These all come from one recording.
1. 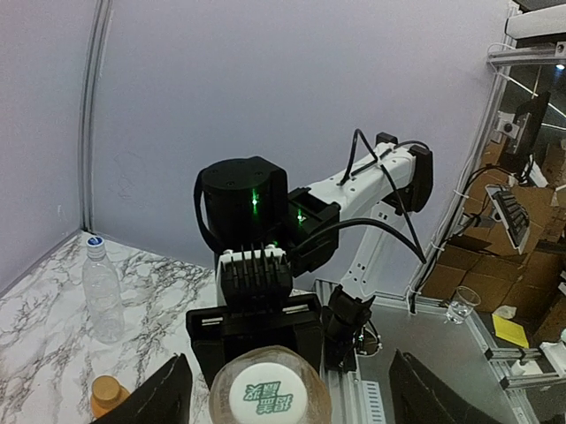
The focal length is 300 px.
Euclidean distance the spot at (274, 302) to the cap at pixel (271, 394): 0.09 m
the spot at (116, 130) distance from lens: 0.69 m
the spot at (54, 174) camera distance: 0.60 m
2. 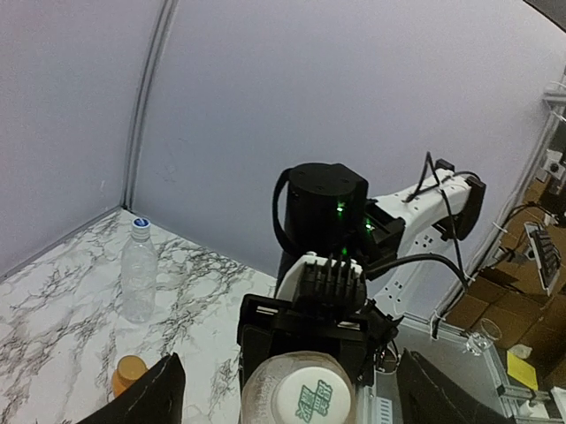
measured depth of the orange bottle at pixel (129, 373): 0.30 m
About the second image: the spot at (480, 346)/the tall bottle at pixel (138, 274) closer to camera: The tall bottle at pixel (138, 274)
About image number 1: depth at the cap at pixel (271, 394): 0.09 m
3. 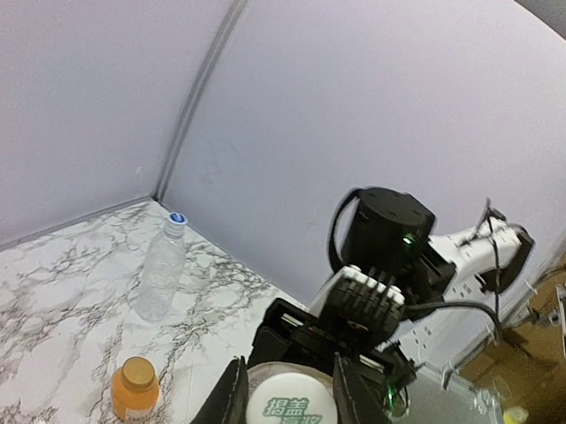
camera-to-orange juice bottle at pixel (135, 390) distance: 0.27 m
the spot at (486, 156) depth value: 0.56 m
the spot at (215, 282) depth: 0.65 m
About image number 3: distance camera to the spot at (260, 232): 0.79 m
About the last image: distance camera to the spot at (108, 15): 0.38 m
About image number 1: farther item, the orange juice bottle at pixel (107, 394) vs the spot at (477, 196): The spot at (477, 196)
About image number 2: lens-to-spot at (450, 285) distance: 0.75 m
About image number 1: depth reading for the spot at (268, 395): 0.09 m
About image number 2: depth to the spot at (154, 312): 0.54 m
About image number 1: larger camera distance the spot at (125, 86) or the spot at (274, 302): The spot at (125, 86)
